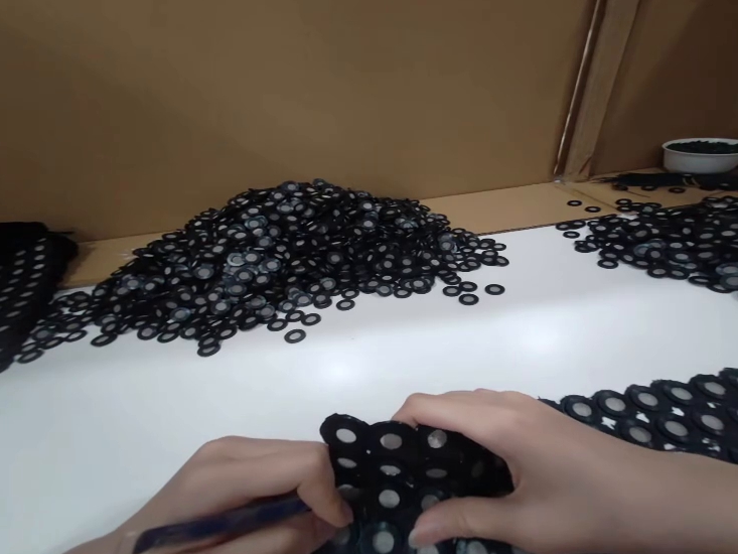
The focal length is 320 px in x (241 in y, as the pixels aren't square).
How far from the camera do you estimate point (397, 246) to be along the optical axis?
14.45 inches

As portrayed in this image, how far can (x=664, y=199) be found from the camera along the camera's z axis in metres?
0.40

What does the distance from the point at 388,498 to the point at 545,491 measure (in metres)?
0.08

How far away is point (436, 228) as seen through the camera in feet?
1.28

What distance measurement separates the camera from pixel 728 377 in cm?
18.4

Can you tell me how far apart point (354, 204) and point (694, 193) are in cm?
46.9

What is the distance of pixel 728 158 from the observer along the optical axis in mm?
421

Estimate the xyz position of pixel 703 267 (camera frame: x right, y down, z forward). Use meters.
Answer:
(0.319, -0.012, 0.271)

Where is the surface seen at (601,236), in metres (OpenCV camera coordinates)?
(0.274, -0.064, 0.348)

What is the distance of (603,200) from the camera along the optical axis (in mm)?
430

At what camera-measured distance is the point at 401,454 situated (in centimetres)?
15.5

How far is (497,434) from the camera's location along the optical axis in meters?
0.13

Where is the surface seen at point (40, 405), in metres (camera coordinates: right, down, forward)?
(-0.624, 0.330, 0.680)

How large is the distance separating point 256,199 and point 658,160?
2.194 ft

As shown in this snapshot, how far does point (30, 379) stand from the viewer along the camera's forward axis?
694 mm
